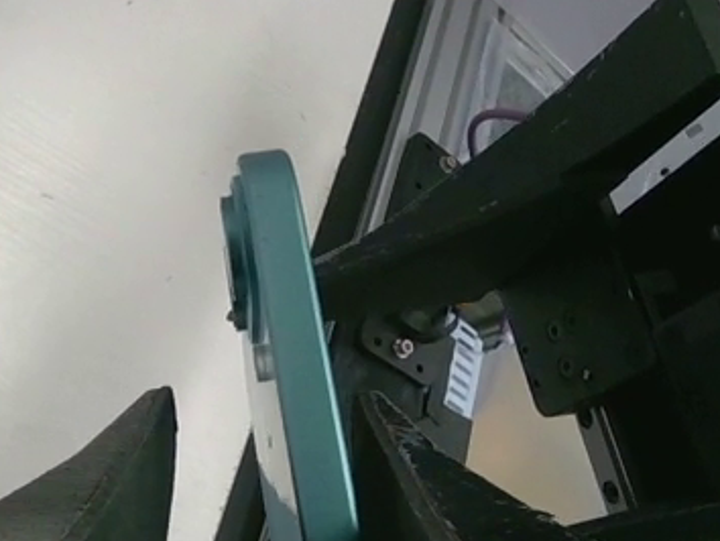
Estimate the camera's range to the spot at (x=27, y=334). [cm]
40.0 centimetres

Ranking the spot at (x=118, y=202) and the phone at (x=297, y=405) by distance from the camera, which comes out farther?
the spot at (x=118, y=202)

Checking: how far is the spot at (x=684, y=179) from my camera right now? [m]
0.193 metres

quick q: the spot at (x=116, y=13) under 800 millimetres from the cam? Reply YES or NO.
YES

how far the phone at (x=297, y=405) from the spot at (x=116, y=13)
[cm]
46.1 centimetres

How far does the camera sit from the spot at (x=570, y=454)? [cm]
65.9 centimetres

